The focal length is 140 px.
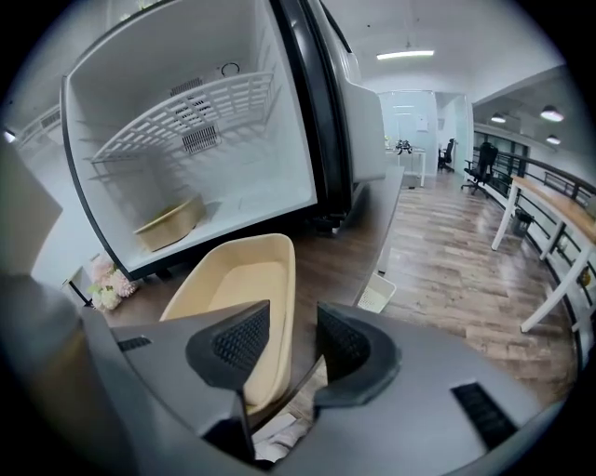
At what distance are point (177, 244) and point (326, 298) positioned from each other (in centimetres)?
23.7

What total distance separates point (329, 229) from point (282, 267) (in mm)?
102

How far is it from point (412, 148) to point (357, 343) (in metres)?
3.750

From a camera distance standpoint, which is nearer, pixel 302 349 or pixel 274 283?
pixel 302 349

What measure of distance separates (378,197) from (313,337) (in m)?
0.338

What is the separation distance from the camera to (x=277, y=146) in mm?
279

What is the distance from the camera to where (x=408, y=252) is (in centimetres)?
107.7

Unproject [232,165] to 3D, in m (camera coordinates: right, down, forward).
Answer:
(-0.172, -0.182, 0.336)

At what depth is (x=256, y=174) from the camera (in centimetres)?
36.4

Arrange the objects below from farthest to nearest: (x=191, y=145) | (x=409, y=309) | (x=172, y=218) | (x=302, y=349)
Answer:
(x=409, y=309) > (x=191, y=145) > (x=172, y=218) > (x=302, y=349)

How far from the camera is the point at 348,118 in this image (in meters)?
0.146

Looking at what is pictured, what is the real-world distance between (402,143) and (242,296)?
3762mm

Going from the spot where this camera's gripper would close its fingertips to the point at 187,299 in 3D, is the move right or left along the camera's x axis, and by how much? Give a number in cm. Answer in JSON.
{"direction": "left", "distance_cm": 10.9}

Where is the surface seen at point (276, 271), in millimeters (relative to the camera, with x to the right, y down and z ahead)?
(-26, 49, 173)

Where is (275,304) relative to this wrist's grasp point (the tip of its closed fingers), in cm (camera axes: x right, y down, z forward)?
(-1.5, 2.1, 3.0)

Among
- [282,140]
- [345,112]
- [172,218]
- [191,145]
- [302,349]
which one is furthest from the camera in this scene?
[191,145]

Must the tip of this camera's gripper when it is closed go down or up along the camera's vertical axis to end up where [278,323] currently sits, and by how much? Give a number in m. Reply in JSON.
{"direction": "down", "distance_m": 0.032}

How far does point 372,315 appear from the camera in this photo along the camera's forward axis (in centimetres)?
7.5

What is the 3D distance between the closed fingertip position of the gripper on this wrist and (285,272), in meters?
0.062

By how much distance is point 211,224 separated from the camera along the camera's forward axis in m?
0.220

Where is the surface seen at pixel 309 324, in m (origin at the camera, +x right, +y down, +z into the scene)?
(0.012, 0.082, 0.113)

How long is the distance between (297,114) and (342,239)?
0.192 metres

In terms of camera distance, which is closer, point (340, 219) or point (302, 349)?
point (302, 349)

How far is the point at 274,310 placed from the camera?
0.431 ft

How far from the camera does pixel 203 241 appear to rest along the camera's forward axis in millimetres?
195

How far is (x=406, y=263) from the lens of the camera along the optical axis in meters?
0.987

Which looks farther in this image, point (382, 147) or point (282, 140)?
point (282, 140)
